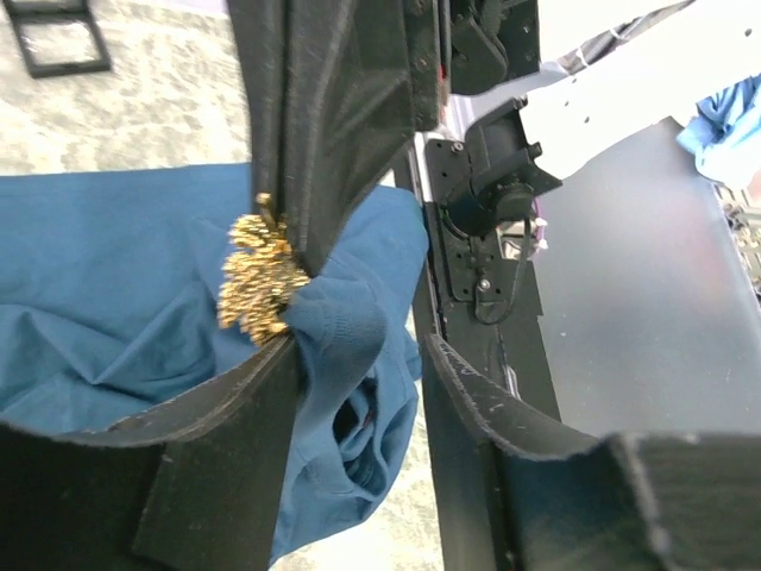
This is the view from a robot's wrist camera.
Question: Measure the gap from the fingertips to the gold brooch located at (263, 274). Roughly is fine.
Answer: The gold brooch located at (263, 274) is 42 mm away.

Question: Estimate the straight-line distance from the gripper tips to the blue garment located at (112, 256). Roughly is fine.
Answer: My estimate: 329 mm.

